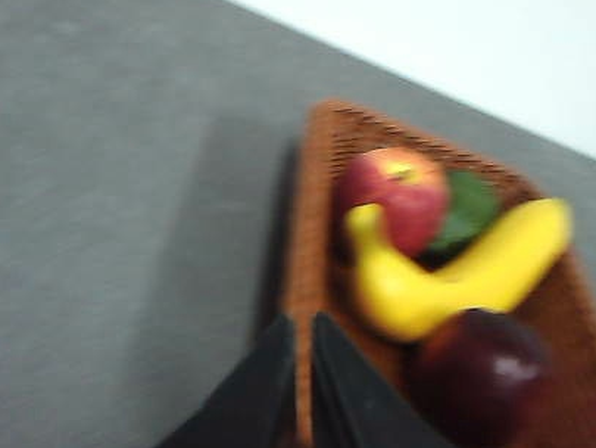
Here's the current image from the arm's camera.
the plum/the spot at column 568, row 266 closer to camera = plum
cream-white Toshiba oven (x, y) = Not in frame.
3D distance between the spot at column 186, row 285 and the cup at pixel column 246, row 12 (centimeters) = Cup not visible.
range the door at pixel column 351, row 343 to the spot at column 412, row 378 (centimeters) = No door visible.
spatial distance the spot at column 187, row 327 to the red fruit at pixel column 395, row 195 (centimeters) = 13.7
